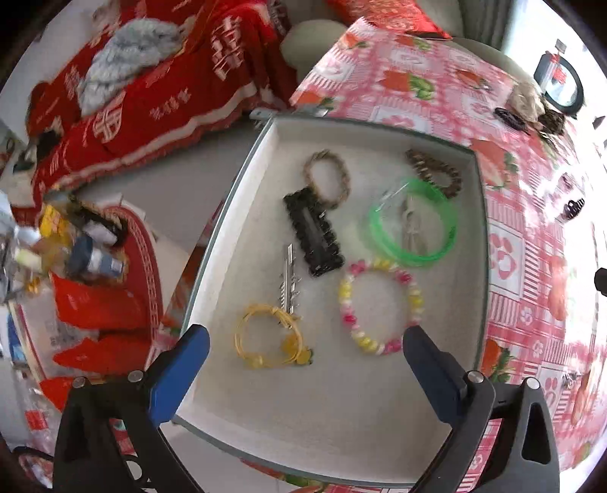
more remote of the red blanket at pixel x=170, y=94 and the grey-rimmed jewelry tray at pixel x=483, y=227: The red blanket.
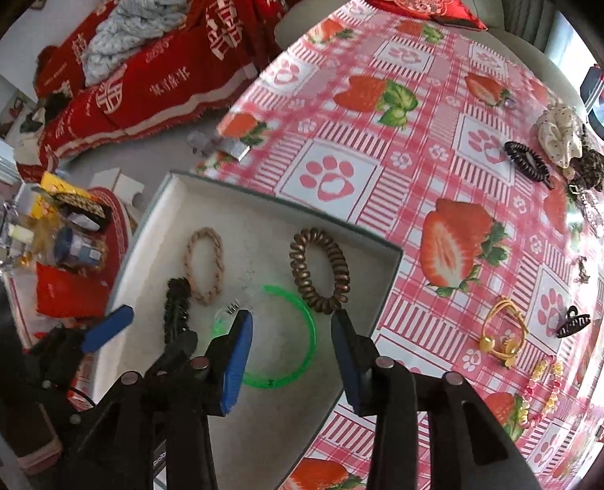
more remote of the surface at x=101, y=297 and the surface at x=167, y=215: The surface at x=101, y=297.
